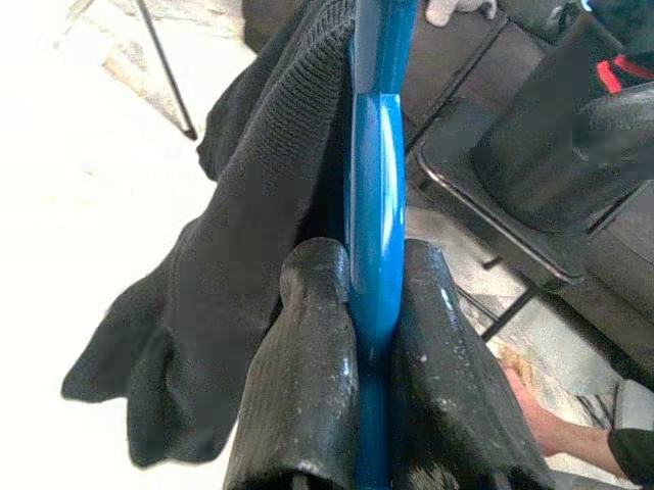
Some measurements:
**Question:** How far into the scene is the spot at <627, 256>, counting from the camera?
**Answer:** around 0.965 metres

**Question:** Which is farther from the spot the photo was taken from, the spot at <369, 471> or the spot at <416, 151>?
**Answer:** the spot at <416, 151>

**Question:** Which of the spot at <474, 202> and the spot at <445, 118> is at the front, depth-wise?
**Answer:** the spot at <474, 202>

**Question:** Given 0.5 metres, is the spot at <434, 185> nearer the camera than that?
**Answer:** no

**Question:** How far back from the lens is the spot at <421, 177>?
**Answer:** around 0.719 metres

